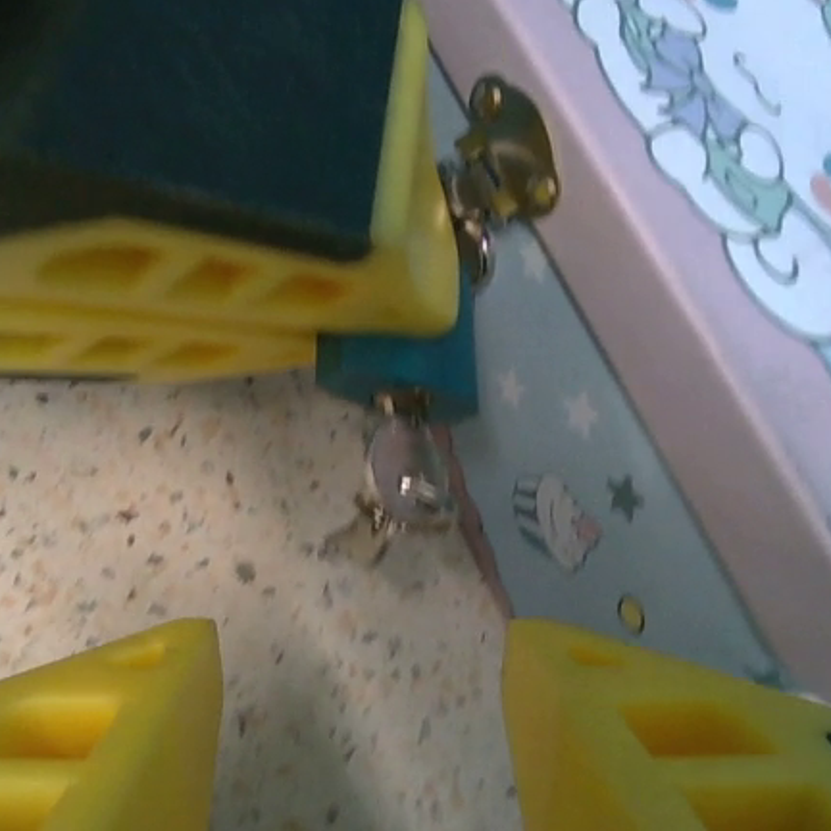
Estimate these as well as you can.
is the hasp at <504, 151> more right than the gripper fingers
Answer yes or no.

Yes.

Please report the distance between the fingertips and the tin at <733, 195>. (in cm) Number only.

8

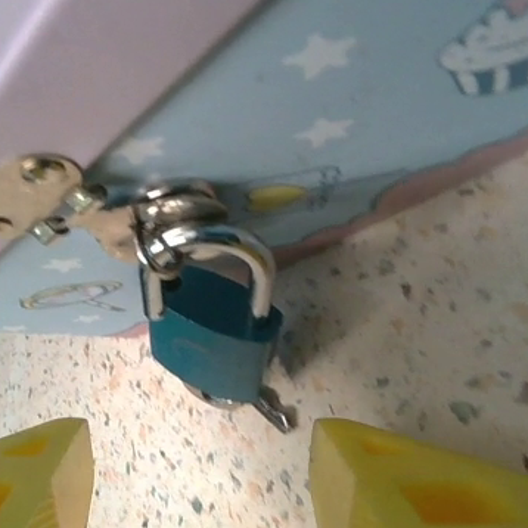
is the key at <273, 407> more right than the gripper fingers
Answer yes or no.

Yes.

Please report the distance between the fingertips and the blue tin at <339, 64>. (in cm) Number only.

6

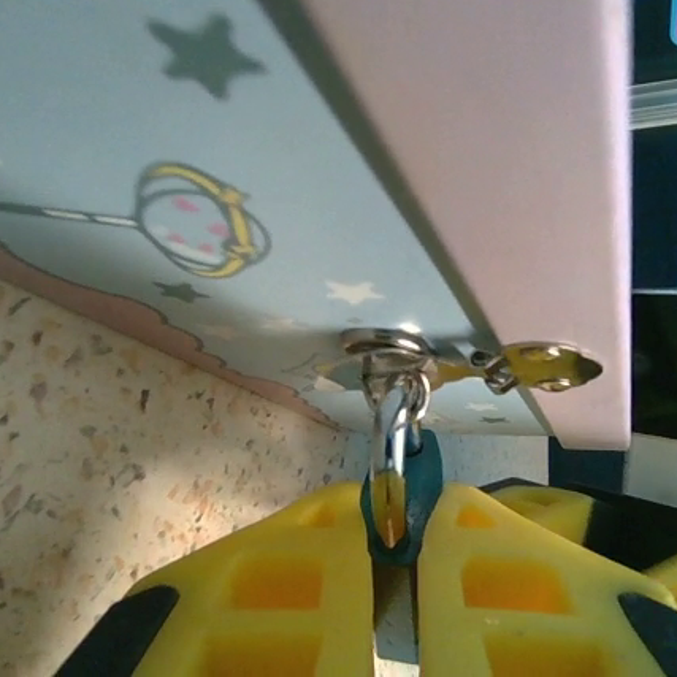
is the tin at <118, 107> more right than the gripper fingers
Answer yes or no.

No.

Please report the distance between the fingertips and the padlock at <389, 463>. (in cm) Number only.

2

